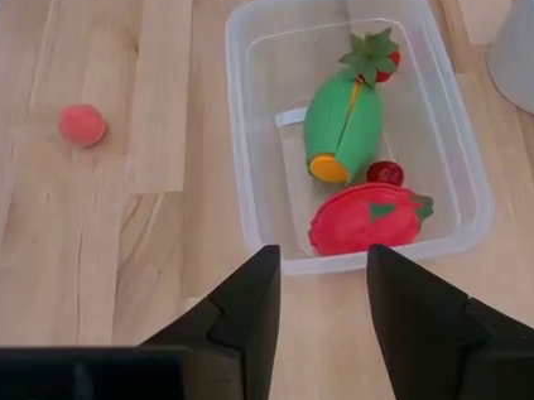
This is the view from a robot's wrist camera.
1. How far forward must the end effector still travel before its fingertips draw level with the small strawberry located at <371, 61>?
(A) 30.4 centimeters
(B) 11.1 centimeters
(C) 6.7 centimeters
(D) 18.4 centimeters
D
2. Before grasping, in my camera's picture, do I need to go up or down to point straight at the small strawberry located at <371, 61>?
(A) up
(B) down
A
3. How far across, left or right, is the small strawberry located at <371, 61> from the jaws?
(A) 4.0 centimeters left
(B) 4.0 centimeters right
B
